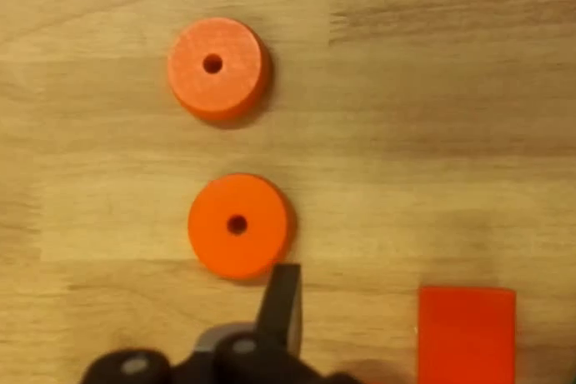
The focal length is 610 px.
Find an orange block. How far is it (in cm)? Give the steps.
Position in the image: (467, 341)
Edges: (418, 342), (514, 344)
Size in the image = sqrt((514 - 418)^2 + (344 - 342)^2) = 96 px
True size ≈ 2.8 cm
Depth = focal length * true size / size in the image = 610 * 2.8 / 96 = 17.8 cm
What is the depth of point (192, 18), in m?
0.23
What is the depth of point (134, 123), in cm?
22.9
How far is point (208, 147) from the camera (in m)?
0.23
